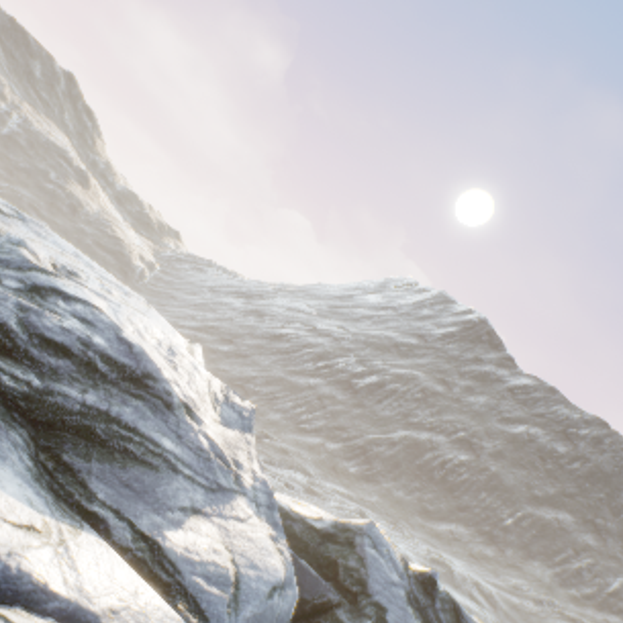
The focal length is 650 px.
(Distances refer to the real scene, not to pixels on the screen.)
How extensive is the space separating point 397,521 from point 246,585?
6698cm

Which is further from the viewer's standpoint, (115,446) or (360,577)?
(360,577)

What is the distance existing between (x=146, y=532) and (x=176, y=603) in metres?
1.60

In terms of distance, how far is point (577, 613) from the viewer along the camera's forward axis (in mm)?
76292

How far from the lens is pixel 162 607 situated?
1157cm

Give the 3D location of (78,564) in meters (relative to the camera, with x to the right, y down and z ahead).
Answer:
(-4.06, 4.42, 10.58)

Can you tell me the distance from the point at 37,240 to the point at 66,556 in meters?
11.7

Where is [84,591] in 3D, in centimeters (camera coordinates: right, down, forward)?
(-376, 464, 1005)

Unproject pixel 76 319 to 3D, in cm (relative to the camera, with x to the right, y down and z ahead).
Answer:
(-605, 25, 1596)

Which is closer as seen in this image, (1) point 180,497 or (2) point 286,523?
(1) point 180,497

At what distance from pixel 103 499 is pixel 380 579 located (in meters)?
11.6

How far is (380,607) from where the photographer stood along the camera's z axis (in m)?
20.4

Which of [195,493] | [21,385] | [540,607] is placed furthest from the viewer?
[540,607]

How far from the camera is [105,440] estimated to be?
47.8 ft

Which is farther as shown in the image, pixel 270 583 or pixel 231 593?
pixel 270 583

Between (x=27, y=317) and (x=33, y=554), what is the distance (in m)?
6.18

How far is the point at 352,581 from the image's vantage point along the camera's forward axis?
21277 millimetres

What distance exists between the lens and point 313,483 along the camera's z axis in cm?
7370

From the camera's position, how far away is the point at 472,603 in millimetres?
59321

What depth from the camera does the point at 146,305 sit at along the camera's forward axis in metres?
21.3

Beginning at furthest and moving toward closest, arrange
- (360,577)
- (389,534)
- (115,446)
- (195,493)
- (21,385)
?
1. (389,534)
2. (360,577)
3. (195,493)
4. (115,446)
5. (21,385)

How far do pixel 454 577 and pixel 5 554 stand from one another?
5829 cm

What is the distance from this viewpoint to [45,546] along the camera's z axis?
1021 cm
